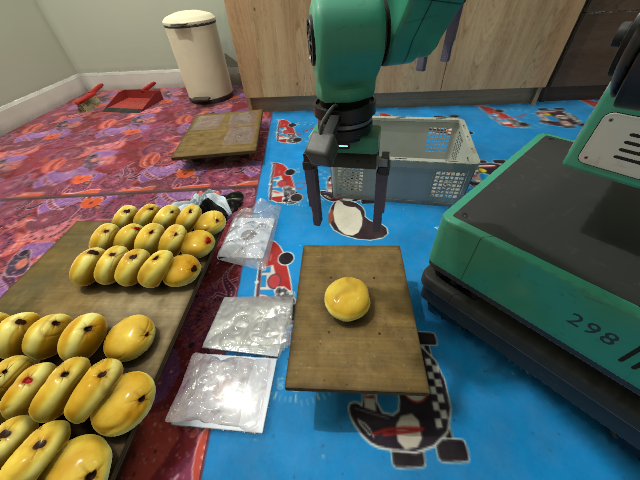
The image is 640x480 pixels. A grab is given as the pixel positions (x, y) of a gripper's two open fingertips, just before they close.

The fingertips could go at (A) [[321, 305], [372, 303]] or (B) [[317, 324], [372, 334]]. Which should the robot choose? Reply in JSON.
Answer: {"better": "A", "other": "slips"}

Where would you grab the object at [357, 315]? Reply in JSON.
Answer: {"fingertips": [[320, 302], [373, 303]]}

